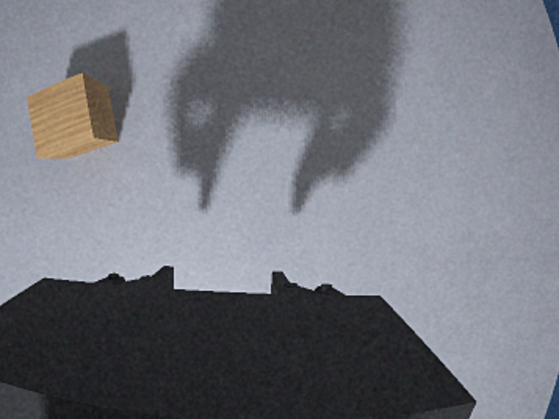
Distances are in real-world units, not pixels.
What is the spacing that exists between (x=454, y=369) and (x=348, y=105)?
22.7cm

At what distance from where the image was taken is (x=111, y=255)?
0.19m

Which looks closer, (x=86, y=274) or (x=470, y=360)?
(x=86, y=274)

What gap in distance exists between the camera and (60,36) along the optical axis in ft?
0.54

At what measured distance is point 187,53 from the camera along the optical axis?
179 millimetres

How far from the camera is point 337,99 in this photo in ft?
0.63

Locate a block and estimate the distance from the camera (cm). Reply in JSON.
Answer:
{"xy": [72, 118], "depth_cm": 14.2}

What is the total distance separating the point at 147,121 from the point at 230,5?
0.09 meters

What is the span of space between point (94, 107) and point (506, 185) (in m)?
0.28

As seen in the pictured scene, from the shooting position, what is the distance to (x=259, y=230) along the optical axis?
0.20m

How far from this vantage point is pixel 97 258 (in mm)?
188

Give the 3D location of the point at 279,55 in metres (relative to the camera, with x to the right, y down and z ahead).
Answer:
(0.001, -0.093, 0.185)

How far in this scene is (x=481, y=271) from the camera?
8.71 inches

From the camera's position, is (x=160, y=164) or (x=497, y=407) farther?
(x=497, y=407)

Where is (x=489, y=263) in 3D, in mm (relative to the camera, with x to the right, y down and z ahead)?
(164, 38, 221)

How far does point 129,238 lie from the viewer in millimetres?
189

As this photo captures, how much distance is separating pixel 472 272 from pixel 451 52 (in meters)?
0.16
